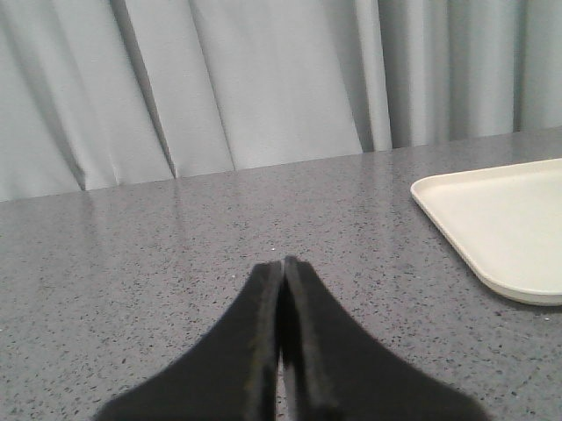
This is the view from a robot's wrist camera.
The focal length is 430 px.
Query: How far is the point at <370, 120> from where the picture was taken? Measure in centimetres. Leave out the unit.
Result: 62.9
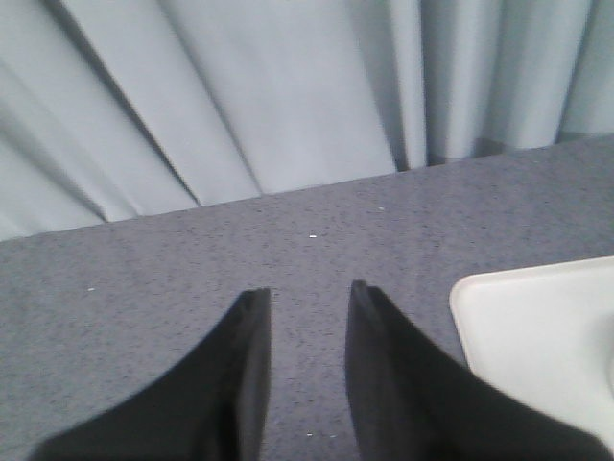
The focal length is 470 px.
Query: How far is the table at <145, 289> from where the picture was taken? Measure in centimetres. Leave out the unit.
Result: 59.0
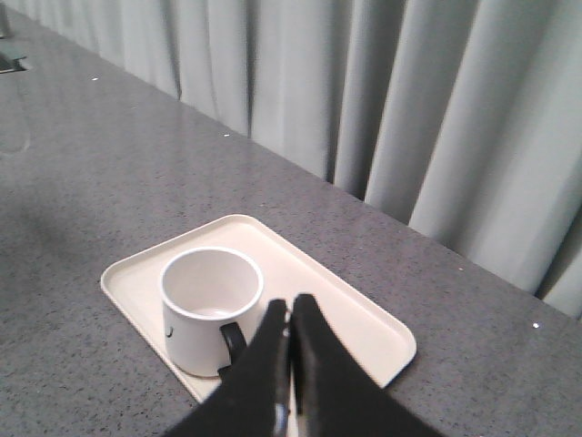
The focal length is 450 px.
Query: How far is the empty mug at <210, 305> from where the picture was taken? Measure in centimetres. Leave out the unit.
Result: 47.7
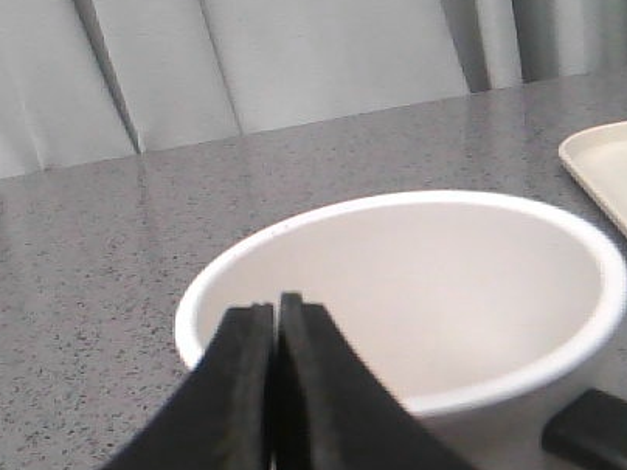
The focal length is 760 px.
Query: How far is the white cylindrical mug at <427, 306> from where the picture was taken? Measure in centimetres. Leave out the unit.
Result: 21.5
